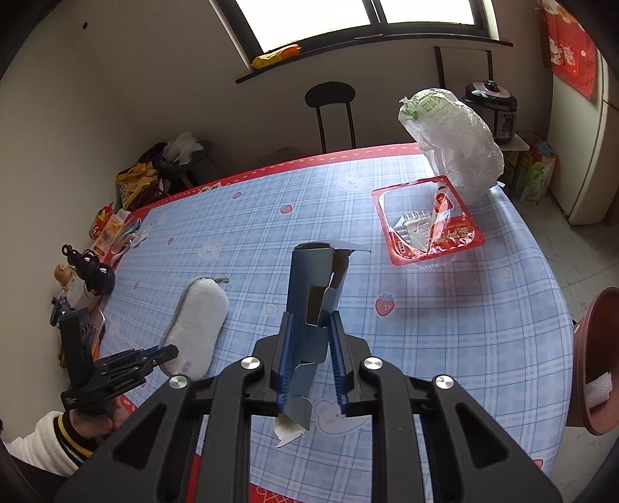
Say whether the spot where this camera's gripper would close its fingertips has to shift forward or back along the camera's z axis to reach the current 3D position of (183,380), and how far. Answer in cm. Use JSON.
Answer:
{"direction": "back", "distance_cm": 6.4}

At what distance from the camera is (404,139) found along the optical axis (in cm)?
120.8

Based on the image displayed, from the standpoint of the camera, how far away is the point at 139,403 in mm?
309

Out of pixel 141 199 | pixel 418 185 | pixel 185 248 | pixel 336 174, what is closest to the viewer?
pixel 418 185

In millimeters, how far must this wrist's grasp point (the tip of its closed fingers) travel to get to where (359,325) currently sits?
172

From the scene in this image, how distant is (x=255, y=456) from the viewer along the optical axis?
21.7cm

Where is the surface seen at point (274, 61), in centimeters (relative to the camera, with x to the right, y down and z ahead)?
(-16.8, -96.6, 86.9)

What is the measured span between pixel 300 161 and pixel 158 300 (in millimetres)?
473

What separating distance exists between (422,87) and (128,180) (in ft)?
5.52

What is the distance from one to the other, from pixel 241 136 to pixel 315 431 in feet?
4.69

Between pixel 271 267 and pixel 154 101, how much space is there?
1449mm

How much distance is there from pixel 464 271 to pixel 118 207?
1.47 metres

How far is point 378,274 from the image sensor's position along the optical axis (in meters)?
0.31

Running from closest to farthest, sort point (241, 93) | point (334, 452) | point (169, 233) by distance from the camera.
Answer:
point (334, 452) → point (169, 233) → point (241, 93)

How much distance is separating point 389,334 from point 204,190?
2.148ft

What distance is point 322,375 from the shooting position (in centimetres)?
26.1

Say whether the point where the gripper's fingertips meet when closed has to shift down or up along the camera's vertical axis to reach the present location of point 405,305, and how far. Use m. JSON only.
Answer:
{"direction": "down", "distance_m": 0.023}

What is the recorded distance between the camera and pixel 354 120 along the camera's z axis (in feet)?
3.75

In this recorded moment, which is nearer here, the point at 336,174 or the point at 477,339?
the point at 477,339

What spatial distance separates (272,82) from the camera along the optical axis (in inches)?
38.50

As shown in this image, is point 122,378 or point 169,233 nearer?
point 122,378

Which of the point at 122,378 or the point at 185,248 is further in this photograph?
the point at 185,248

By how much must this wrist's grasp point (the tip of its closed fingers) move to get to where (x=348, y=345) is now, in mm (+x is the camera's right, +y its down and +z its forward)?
(16, 0, -36)

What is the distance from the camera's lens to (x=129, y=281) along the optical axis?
0.56 metres

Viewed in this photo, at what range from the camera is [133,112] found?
102.0 centimetres

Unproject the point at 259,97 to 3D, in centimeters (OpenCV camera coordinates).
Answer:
(-26.1, -85.6, 105.0)

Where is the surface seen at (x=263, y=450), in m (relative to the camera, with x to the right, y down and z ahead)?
(-0.055, 0.240, 0.221)
